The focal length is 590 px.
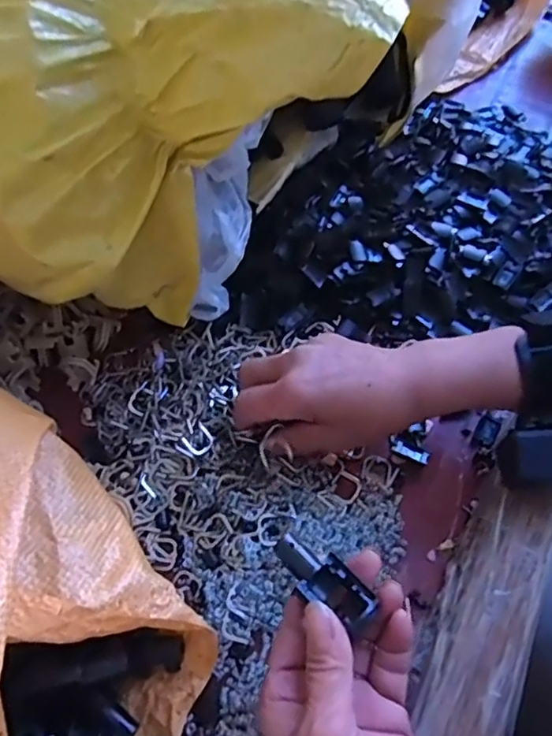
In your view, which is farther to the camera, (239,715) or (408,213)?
(408,213)

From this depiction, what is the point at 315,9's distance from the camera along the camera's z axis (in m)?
0.214

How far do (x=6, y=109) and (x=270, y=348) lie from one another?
21.7cm

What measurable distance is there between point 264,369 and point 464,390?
0.374ft

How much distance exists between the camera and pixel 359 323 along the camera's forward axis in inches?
16.77

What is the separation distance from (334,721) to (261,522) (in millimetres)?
130

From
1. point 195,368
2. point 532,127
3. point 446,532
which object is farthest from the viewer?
point 532,127

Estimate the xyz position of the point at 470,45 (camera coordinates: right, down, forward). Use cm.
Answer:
(19.6, -32.6, 59.2)

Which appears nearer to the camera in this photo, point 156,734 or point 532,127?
point 156,734

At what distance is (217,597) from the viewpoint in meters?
0.328

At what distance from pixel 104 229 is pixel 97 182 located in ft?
0.088

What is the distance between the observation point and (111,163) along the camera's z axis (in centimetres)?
27.7

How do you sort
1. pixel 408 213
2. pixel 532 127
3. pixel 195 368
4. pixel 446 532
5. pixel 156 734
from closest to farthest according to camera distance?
pixel 156 734
pixel 446 532
pixel 195 368
pixel 408 213
pixel 532 127

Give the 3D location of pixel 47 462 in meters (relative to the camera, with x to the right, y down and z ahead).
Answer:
(-0.117, 0.048, 0.300)

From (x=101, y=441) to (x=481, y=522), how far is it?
0.790 feet

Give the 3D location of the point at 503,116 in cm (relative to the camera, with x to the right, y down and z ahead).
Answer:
(21.0, -23.3, 54.2)

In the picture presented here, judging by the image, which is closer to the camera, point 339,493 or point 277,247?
point 339,493

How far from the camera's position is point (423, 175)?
0.457 meters

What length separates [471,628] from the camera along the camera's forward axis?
316 mm

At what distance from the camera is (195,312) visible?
413 millimetres

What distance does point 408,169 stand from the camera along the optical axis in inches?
18.37

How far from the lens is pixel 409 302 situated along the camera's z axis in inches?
16.52

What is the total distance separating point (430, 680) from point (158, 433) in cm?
20.8
